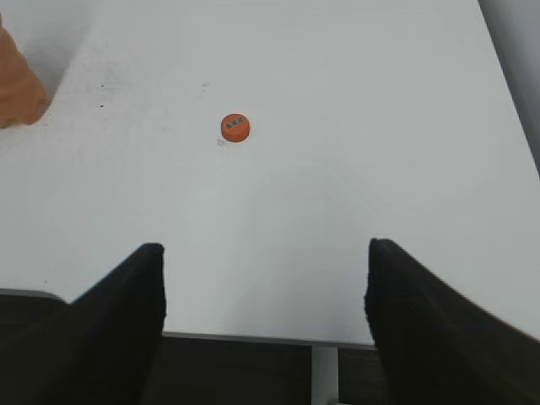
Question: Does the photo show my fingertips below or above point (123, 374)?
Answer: above

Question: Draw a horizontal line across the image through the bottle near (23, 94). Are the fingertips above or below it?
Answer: below

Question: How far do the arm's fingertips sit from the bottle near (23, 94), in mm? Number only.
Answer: 377

